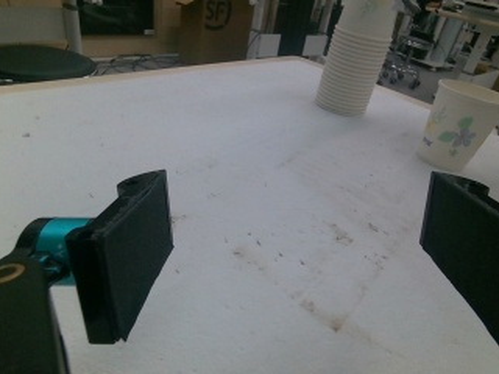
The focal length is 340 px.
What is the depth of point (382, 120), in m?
0.461
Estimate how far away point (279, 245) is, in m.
0.219
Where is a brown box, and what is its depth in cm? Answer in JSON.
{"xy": [214, 27], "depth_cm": 243.5}
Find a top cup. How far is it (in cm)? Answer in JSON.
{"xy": [367, 19], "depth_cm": 38.7}
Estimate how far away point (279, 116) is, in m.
0.405
